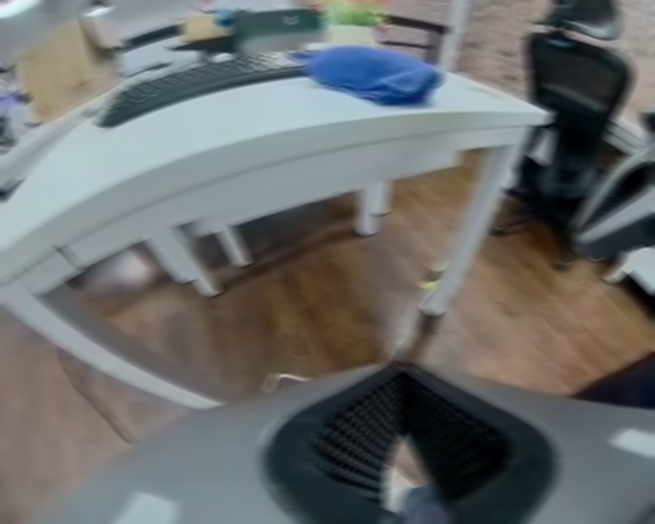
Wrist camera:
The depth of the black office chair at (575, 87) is 0.424 m.
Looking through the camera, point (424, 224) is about 1.156 m away.
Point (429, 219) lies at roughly 1.176 m from the camera.
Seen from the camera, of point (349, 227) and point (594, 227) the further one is point (349, 227).
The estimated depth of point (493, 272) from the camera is 0.925 m.
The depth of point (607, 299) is 0.707 m.
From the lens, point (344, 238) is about 1.140 m away.
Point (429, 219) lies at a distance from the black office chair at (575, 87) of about 0.892 m.
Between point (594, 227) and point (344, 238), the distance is 1.042 m.
